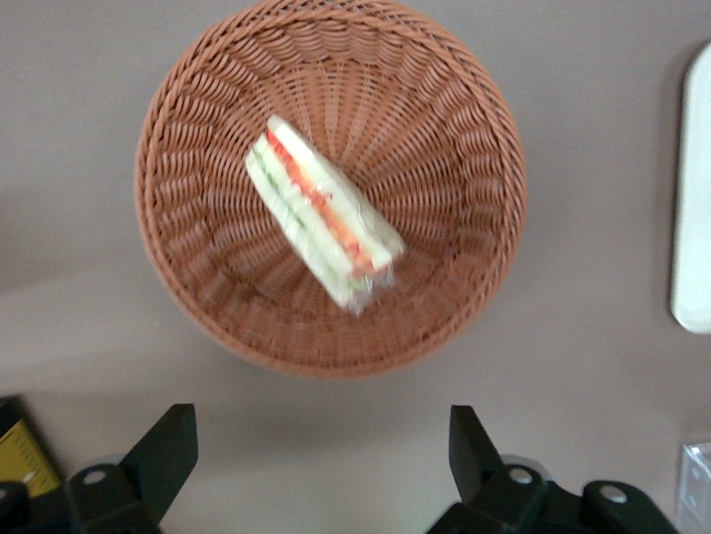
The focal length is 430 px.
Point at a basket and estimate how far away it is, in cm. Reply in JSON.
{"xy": [467, 289], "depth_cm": 35.8}
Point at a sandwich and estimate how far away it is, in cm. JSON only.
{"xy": [323, 211], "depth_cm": 28.4}
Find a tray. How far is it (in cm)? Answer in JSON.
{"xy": [691, 189], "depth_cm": 37.6}
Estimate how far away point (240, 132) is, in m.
0.345
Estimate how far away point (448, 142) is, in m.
0.346
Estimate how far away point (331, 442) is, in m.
0.477
